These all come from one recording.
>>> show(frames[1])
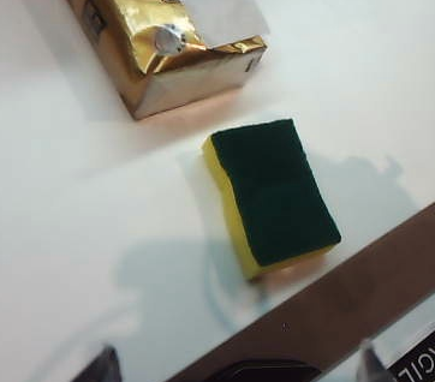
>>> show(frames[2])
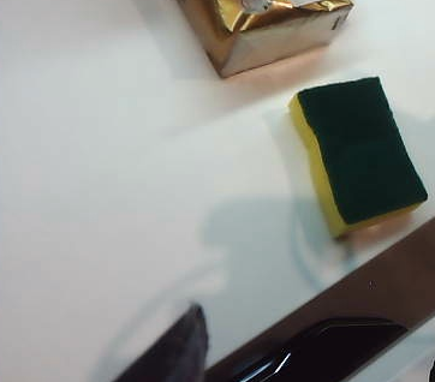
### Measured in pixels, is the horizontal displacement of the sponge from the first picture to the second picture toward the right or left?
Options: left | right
right

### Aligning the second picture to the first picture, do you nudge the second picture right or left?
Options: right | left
left

